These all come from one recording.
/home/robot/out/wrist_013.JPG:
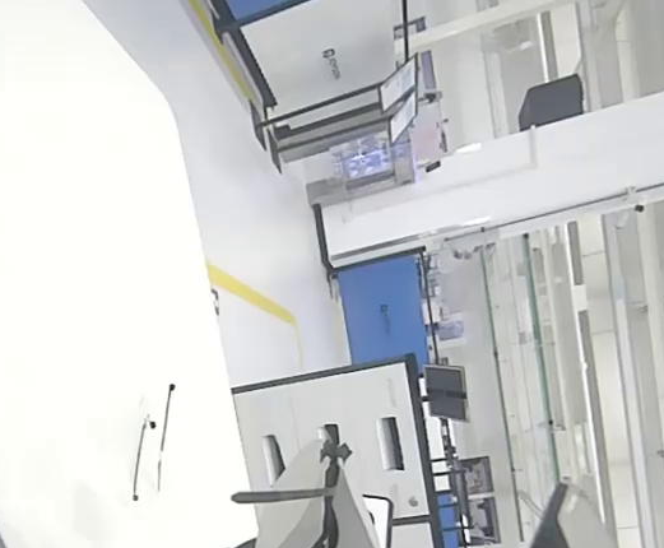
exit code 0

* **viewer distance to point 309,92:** 381.8 cm
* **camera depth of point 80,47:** 54.0 cm
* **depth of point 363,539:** 19.8 cm
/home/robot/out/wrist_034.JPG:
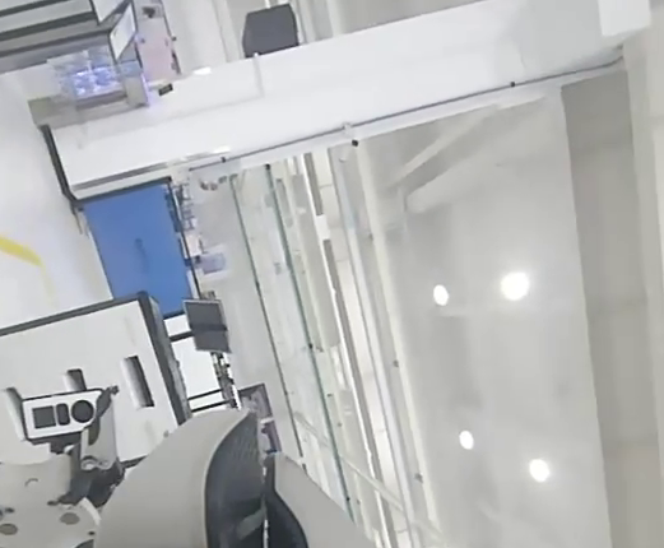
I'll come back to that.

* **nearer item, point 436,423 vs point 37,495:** point 37,495
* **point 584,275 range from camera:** 324.3 cm
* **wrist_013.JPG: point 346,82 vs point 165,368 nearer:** point 165,368
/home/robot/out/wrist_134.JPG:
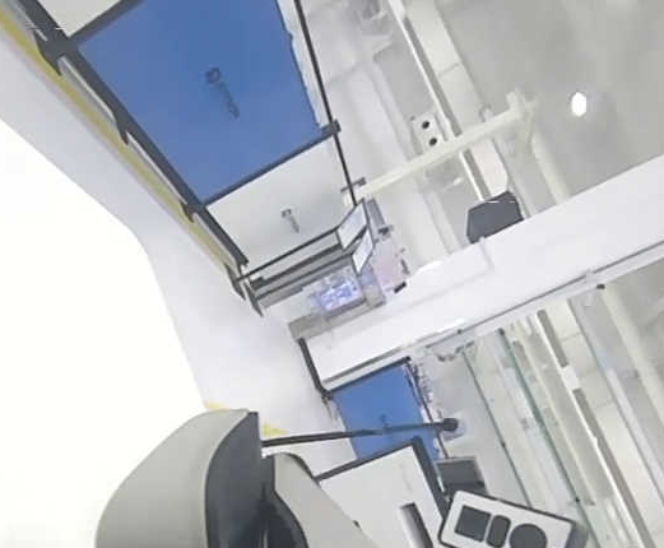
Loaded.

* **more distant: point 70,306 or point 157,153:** point 157,153
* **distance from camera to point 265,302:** 373.3 cm
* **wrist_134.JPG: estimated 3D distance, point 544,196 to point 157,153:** 314.8 cm
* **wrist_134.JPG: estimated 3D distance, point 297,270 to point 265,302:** 30.0 cm
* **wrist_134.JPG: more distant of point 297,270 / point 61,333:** point 297,270
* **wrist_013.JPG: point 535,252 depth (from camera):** 514.1 cm
